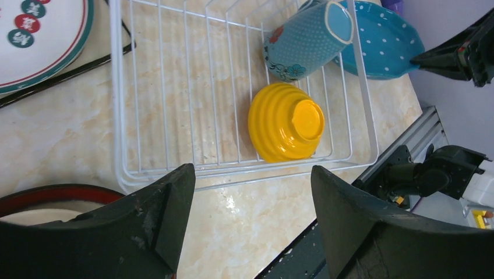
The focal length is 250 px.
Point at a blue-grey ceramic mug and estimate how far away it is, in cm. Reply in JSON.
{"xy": [302, 45], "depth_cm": 31.1}
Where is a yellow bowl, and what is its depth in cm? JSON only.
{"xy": [285, 113], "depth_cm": 31.8}
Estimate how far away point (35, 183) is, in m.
0.23
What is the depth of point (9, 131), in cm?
23.0
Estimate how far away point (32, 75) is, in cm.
22.1
